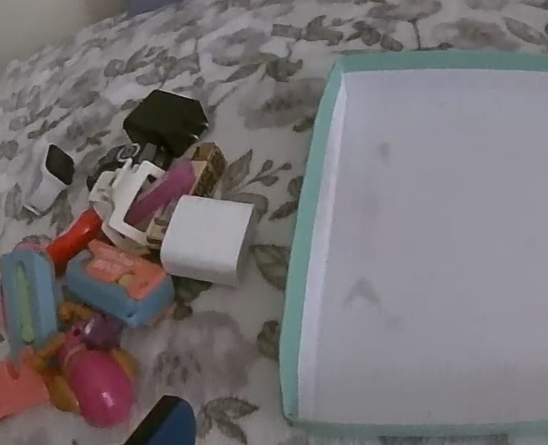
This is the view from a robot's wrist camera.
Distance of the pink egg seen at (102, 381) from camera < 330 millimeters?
Yes
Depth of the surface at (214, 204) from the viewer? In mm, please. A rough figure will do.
Approx. 230 millimeters
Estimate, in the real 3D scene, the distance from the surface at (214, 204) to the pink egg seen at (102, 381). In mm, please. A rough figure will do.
Approx. 105 millimeters
